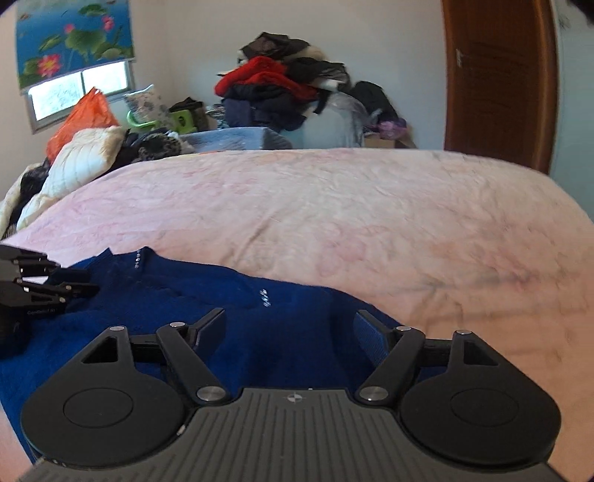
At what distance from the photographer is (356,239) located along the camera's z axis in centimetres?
30.5

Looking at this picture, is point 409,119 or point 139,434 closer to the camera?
point 139,434

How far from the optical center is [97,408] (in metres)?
0.042

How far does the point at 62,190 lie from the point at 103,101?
528 mm

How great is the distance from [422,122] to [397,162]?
5.983 ft

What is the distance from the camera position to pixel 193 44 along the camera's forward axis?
211.0 centimetres

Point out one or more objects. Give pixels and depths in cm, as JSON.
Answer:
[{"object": "pink bedspread", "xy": [334, 208], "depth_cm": 37.0}]

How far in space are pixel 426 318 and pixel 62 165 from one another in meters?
1.066

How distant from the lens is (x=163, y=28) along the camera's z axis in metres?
2.036

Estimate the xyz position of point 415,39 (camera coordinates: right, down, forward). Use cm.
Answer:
(93.0, -159.4, 150.7)

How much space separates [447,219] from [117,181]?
29.82 inches

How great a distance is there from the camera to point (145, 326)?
0.196 metres

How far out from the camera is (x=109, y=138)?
0.729m

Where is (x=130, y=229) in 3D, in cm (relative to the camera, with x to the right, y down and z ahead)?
(-26.4, -3.0, 39.1)

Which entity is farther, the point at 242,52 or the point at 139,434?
the point at 242,52

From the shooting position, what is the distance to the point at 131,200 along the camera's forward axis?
0.499 meters

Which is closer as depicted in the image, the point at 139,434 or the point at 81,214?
the point at 139,434

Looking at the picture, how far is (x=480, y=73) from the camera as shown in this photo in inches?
56.41
